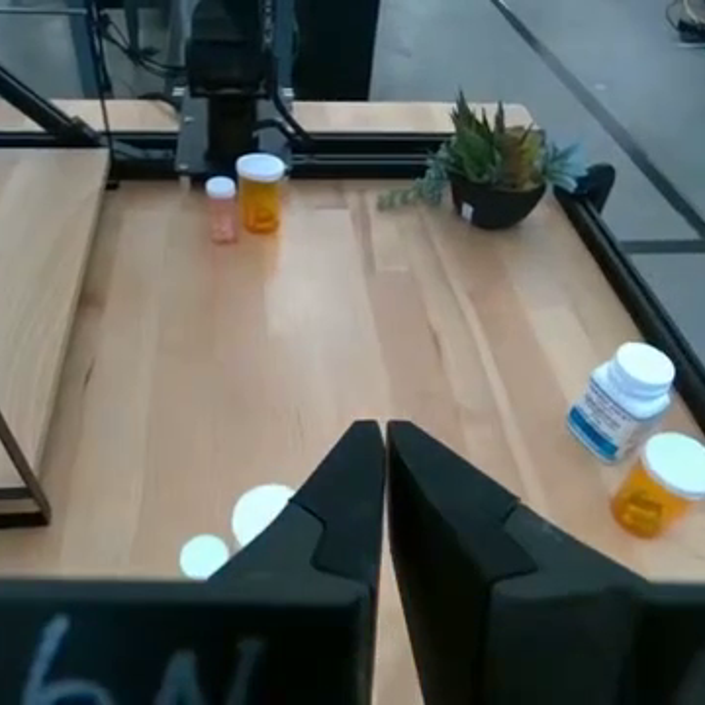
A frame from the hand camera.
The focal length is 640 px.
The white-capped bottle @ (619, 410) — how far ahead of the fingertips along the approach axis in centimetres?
Roughly 30.3 cm.
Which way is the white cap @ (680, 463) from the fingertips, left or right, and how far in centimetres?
Right 22.0 cm.
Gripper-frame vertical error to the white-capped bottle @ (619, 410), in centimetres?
Down 14.0 cm.
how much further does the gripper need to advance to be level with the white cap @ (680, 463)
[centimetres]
Roughly 25.1 cm.
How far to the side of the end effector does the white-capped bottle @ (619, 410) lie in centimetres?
Right 20.3 cm.
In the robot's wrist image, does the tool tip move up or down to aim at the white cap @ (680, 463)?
Down.
